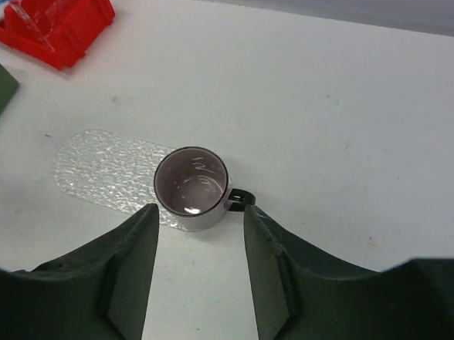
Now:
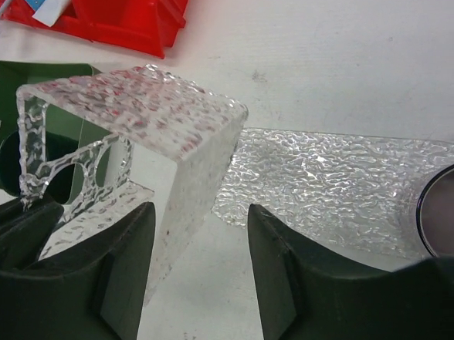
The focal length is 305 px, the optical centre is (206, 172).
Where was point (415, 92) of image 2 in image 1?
[202, 127]
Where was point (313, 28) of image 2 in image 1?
[157, 79]
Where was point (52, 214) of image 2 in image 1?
moved
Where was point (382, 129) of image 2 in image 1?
[178, 145]
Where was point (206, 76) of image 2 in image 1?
[82, 92]
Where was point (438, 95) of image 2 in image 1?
[212, 131]
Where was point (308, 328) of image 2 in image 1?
on the gripper
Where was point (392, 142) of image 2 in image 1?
hidden
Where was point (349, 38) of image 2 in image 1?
[175, 89]
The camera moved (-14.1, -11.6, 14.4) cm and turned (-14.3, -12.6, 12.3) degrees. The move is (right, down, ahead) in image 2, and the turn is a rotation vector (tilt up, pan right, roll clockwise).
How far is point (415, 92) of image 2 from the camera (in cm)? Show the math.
Same point in image 1: (202, 127)
Lens distortion: small
Without the rotation = (202, 127) rotated by (14.3, 12.6, -12.3) degrees = (253, 38)
Disparity in x = 253 − 415 = -162 px
Pixels from centre = 253 − 206 = 47 px
Depth = (focal length × move right − pixels from centre × move ahead) ÷ disparity = (305 × (-14.1) − 47 × 14.4) ÷ (-162) = (-4300.5 − 676.8) ÷ (-162) = -4977.3 ÷ (-162) = 30.7 cm
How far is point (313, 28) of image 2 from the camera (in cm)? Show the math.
Same point in image 1: (157, 79)
Lens distortion: small
Without the rotation = (157, 79) rotated by (14.3, 12.6, -12.3) degrees = (194, -3)
Disparity in x = 194 − 313 = -119 px
Pixels from centre = 194 − 206 = -12 px
Depth = (focal length × move right − pixels from centre × move ahead) ÷ disparity = (305 × (-14.1) − (-12) × 14.4) ÷ (-119) = (-4300.5 − (-172.8)) ÷ (-119) = -4127.7 ÷ (-119) = 34.7 cm
